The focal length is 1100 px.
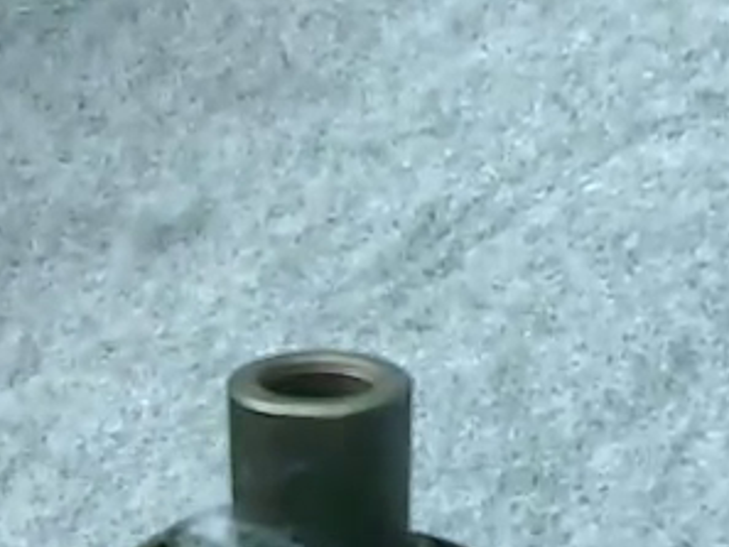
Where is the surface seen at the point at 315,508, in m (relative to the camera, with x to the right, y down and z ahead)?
(-0.004, 0.021, 0.100)

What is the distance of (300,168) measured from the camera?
219mm

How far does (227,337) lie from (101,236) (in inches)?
1.51

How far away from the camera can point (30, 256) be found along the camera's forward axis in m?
0.232

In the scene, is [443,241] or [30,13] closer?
[443,241]

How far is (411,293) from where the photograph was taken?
0.202 metres

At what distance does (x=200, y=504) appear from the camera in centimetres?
19.9

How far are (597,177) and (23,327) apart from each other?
0.118 m

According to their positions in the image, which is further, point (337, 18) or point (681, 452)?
point (337, 18)

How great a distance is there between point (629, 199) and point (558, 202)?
1.3 centimetres

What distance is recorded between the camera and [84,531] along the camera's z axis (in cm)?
20.4

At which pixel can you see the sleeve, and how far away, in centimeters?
(320, 513), 10.0 centimeters

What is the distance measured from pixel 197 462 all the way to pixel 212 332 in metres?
0.025

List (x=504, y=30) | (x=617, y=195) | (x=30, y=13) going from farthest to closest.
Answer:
(x=30, y=13) → (x=504, y=30) → (x=617, y=195)

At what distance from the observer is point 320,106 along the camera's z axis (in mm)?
223

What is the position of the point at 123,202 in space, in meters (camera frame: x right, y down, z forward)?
(-0.049, -0.014, 0.230)

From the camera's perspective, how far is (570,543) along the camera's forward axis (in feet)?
0.577

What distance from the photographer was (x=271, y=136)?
0.224 m
